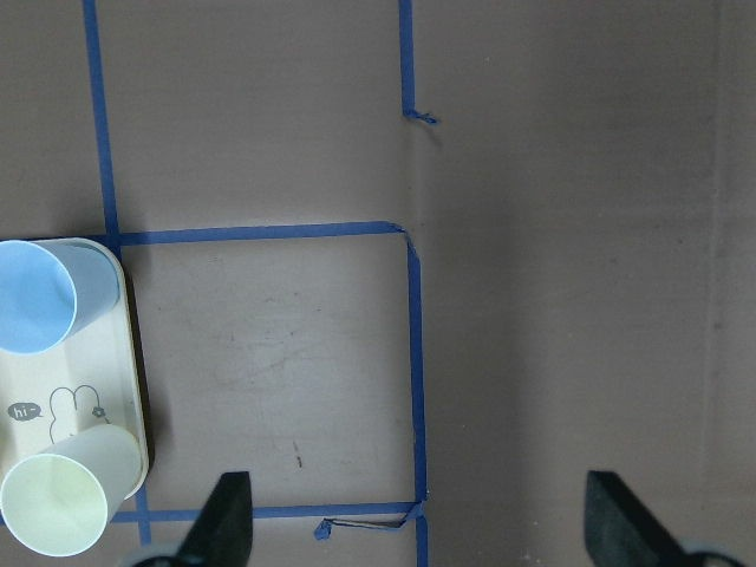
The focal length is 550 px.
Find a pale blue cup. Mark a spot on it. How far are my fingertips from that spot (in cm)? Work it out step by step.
Where the fingertips would meet: pixel (423, 482), depth ≈ 16.0 cm
Pale blue cup: pixel (59, 286), depth ≈ 44.4 cm
Ahead = object depth - fingertip depth = 44.4 - 16.0 = 28.4 cm
Right of the fingertips ≈ -27.3 cm
Down from the fingertips ≈ -5.7 cm
Straight-line distance = sqrt(ahead^2 + right^2 + down^2) = sqrt(28.4^2 + (-27.3)^2 + (-5.7)^2) = 39.8 cm
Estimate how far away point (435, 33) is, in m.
0.414
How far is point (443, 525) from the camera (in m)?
0.471
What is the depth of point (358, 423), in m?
0.459
